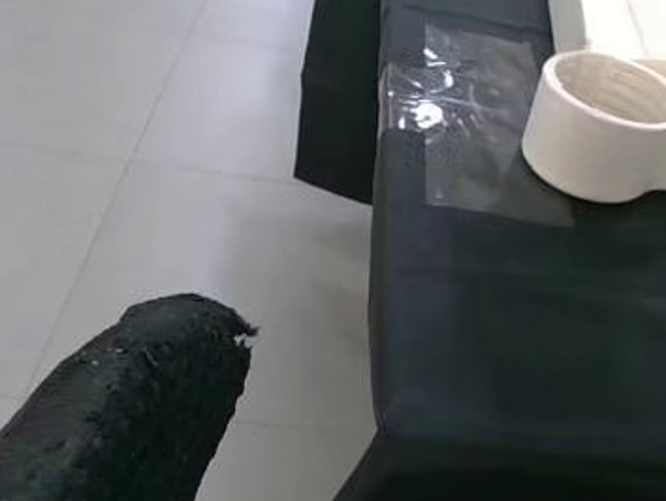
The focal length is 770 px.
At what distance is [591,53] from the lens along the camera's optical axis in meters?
0.290

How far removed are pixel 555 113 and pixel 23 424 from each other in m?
0.238

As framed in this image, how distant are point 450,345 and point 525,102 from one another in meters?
0.160

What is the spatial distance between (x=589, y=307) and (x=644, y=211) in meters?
0.066

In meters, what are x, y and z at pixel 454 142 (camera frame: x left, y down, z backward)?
(-0.049, -0.044, -0.305)

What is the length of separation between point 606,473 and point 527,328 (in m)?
0.050

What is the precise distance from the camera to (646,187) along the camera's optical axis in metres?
0.286

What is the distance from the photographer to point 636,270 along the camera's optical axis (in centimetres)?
25.7

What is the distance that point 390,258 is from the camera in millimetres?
249

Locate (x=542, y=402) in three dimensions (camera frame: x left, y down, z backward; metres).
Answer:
(-0.058, 0.042, -0.208)

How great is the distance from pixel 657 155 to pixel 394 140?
0.100 m

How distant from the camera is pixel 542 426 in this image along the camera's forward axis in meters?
0.202

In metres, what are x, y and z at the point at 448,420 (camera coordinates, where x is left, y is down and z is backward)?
(-0.031, 0.045, -0.202)

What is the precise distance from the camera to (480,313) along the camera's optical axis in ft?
0.761

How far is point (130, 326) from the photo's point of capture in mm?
87

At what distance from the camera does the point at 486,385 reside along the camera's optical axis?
8.32 inches

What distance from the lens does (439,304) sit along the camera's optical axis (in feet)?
0.766
